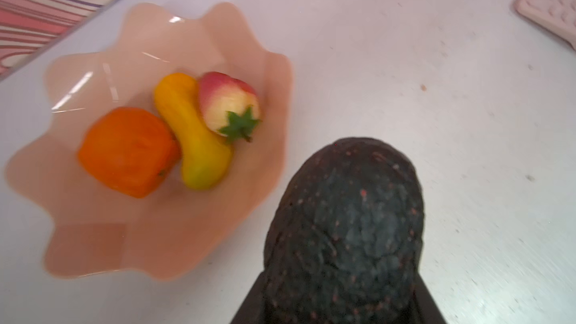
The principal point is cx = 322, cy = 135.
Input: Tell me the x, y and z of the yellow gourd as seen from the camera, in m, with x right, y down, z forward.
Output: [-0.109, 0.016, 0.247]
